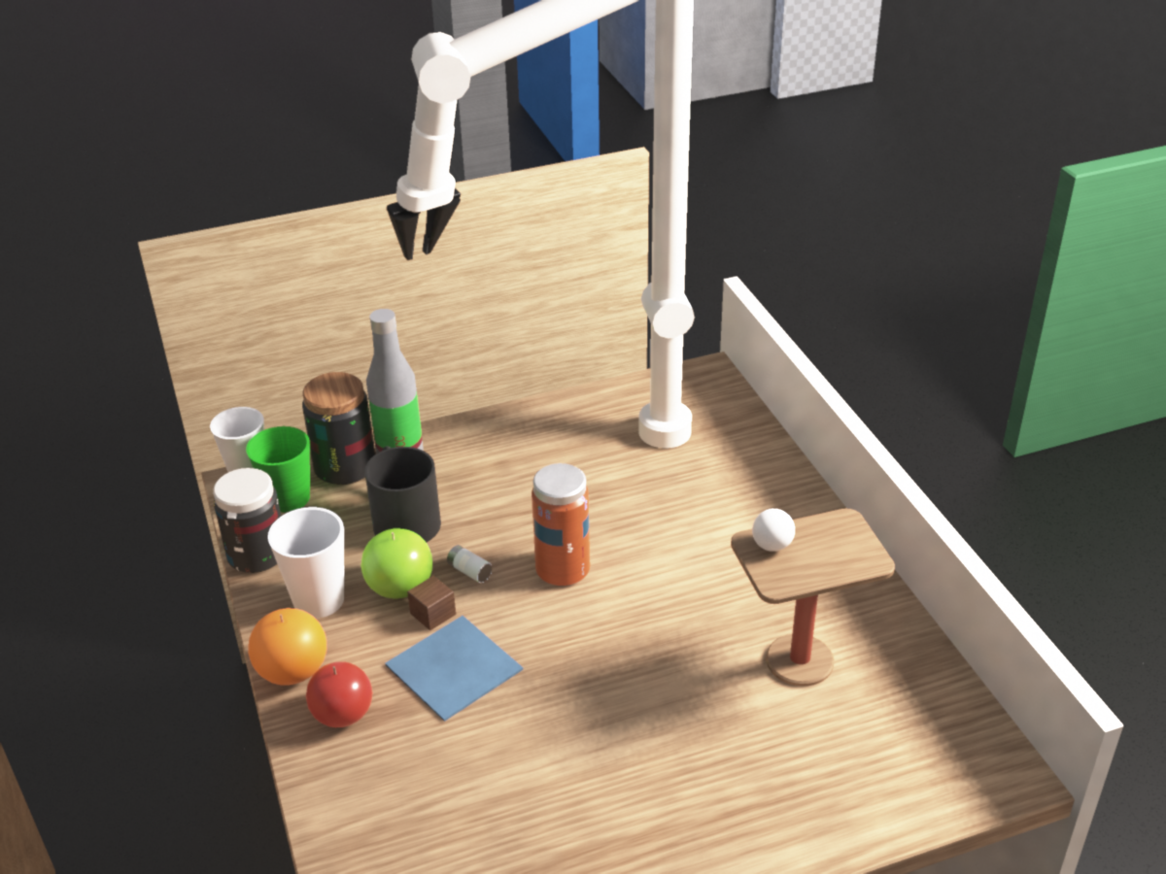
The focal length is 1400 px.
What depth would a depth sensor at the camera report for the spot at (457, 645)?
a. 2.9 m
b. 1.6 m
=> b
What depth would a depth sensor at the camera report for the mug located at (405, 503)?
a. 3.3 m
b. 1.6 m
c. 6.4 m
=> b
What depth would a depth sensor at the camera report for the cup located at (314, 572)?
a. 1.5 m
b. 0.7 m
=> a
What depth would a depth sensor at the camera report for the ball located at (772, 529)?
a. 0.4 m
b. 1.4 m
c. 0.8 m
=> b
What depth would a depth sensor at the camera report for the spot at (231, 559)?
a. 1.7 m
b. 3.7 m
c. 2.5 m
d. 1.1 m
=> a
